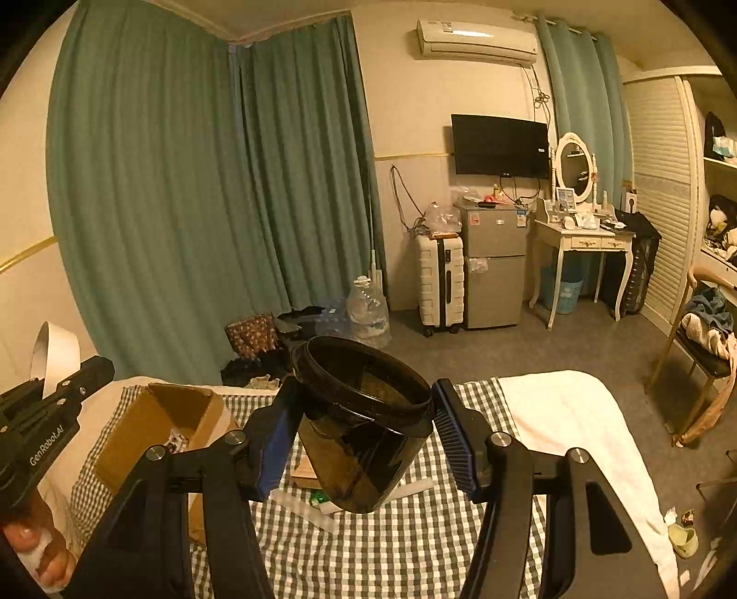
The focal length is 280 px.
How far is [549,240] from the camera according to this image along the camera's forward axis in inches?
59.26

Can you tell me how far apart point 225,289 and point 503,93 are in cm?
226.4

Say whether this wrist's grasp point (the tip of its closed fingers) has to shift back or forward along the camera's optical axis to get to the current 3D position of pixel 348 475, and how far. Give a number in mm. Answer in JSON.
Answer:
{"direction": "back", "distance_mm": 28}

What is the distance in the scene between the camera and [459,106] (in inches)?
57.32

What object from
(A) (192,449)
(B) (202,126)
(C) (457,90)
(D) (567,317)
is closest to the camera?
(A) (192,449)

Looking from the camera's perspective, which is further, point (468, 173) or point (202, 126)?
point (468, 173)

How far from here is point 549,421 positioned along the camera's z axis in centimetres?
43.3

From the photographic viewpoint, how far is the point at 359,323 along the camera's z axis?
1.67 metres

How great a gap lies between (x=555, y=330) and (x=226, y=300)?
7.072 ft

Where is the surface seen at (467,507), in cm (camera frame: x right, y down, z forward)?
(15.2, 30.5, 34.1)

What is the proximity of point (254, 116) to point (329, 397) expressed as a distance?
224.7cm

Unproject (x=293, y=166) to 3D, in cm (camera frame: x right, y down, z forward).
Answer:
(-53.8, -101.3, 179.5)

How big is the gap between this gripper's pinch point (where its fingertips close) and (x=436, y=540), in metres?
0.36

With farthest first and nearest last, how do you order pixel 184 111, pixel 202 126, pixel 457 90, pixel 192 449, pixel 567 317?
pixel 567 317, pixel 457 90, pixel 202 126, pixel 184 111, pixel 192 449

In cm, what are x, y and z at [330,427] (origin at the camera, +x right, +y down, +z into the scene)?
(-1.4, 4.3, 9.7)

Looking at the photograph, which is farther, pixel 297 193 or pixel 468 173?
pixel 297 193

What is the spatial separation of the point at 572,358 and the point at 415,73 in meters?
2.07

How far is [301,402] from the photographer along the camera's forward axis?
0.10 m

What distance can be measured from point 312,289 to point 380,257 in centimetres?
60.6

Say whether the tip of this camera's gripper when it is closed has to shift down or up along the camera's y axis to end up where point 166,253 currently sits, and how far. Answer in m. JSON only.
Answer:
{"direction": "up", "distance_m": 0.293}

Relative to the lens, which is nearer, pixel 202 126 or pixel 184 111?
pixel 184 111

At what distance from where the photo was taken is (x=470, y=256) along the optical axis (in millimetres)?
1545

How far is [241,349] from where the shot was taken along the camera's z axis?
167.7cm

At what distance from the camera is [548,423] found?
430 mm

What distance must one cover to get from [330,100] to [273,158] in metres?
0.58

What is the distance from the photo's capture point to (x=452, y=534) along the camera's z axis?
307mm

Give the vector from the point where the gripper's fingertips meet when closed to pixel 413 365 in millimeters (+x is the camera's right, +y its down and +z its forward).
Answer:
(250, 282, 1445)
